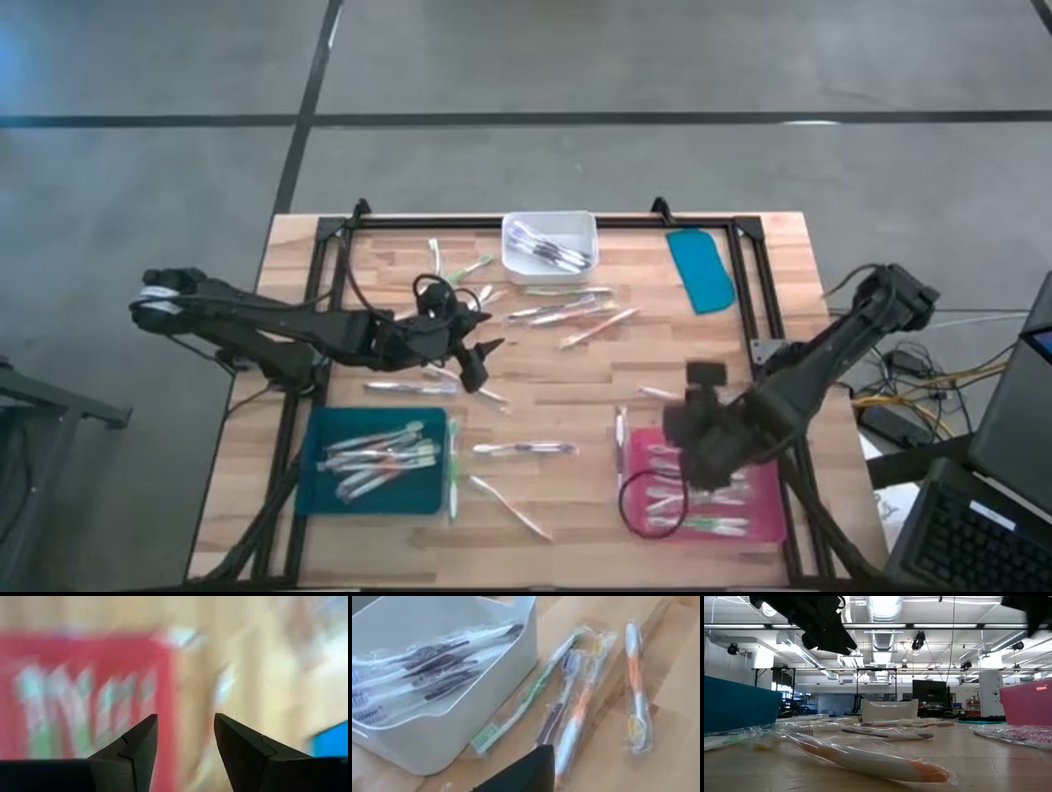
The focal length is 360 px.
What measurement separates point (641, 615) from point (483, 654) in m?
0.203

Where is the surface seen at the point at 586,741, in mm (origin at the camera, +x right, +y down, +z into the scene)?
(55, 43, 323)

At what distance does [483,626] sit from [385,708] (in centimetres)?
11.4

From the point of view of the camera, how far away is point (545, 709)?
35.2 centimetres

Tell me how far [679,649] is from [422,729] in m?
0.274

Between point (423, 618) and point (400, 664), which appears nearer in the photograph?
point (400, 664)

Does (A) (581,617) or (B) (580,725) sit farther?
(A) (581,617)

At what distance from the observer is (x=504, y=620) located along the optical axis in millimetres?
374

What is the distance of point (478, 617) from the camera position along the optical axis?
0.421 m

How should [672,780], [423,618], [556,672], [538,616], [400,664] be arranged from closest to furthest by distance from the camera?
[672,780] < [400,664] < [556,672] < [423,618] < [538,616]

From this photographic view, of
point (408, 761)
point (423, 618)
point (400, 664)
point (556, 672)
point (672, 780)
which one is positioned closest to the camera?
point (672, 780)

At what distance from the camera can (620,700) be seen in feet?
1.141

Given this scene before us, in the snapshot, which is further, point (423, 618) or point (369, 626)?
point (423, 618)

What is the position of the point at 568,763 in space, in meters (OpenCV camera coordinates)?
(0.037, 0.060, 0.310)

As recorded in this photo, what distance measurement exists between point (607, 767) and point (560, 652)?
0.146m

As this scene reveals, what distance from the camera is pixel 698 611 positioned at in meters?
0.419

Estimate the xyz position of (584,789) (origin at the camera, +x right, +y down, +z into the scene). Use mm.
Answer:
(48, 78, 293)

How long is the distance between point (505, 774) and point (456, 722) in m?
0.232

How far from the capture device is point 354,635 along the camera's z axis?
0.363 m

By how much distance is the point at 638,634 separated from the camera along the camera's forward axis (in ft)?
1.302

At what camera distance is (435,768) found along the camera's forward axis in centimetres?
32.2

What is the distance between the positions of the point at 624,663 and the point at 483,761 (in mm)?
176

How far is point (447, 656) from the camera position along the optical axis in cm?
35.3
